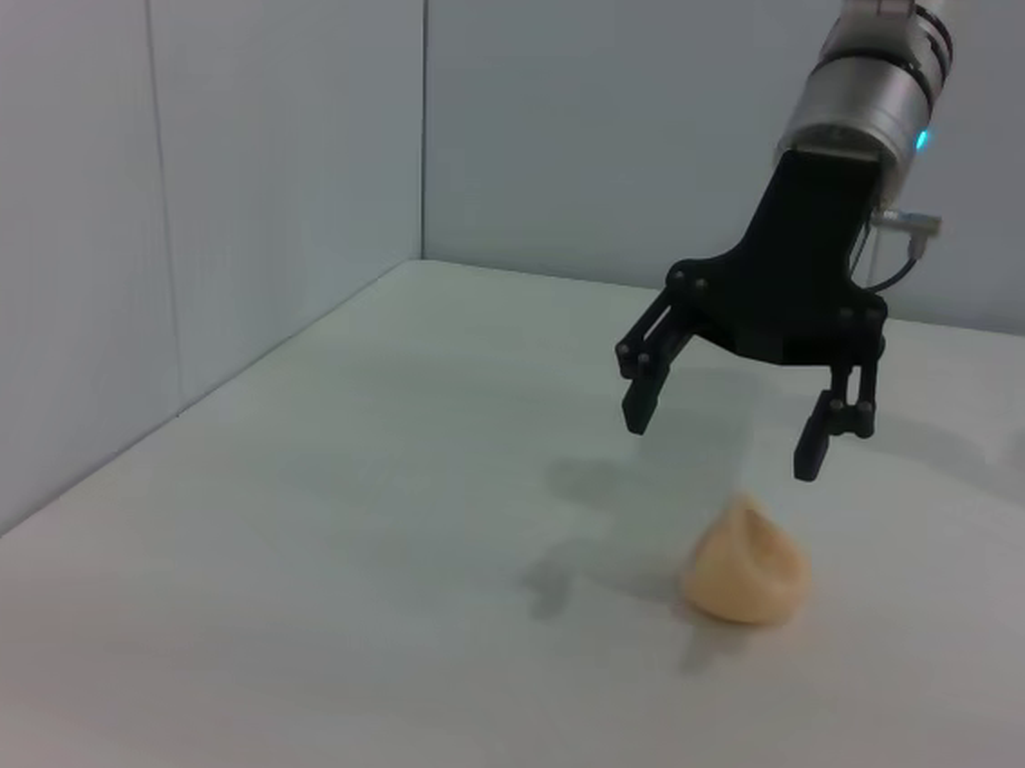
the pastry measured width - 0.05 m
